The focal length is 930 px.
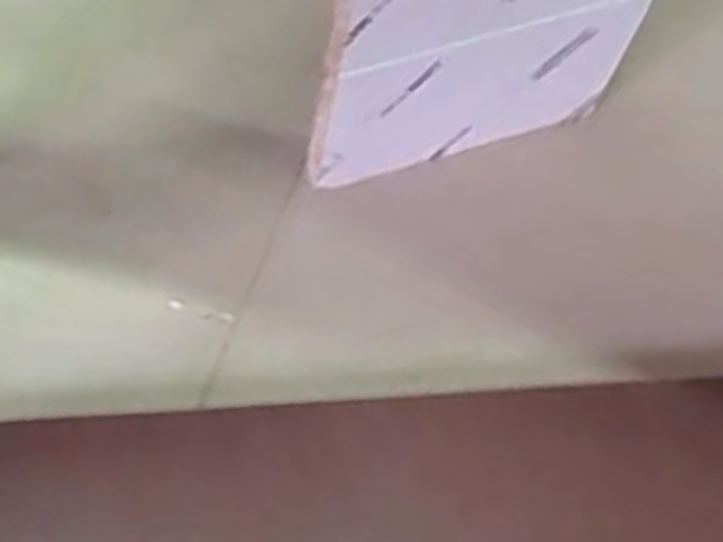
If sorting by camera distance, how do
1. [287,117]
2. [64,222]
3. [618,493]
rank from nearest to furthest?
[618,493], [64,222], [287,117]

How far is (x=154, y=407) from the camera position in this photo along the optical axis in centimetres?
52.3

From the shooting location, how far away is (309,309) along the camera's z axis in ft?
1.942

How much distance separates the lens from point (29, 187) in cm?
60.0

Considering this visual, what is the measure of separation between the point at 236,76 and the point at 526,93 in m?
0.192

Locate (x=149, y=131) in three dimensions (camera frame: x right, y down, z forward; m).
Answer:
(-0.147, -0.099, 0.655)

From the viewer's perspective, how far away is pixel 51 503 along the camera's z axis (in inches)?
17.92

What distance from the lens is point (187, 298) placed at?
0.573 metres

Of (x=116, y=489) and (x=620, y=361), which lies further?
(x=620, y=361)

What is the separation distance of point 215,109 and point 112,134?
0.076 metres

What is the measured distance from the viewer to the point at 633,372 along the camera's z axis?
0.588 meters

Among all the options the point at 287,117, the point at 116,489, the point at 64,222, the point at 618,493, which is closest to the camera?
the point at 116,489

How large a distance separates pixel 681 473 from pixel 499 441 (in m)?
0.092

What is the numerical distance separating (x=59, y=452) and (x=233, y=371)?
12.0cm

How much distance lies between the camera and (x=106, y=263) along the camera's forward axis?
57.7 cm

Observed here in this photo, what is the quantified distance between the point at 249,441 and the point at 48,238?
195 mm

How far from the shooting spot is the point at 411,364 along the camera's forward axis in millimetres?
577

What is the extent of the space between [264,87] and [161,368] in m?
0.242

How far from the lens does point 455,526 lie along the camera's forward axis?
0.498 meters

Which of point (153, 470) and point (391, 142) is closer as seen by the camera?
point (153, 470)

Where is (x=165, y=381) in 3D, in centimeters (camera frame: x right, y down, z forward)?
(-11.2, 6.4, 53.6)

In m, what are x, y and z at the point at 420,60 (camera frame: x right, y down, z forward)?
(0.027, -0.118, 0.585)
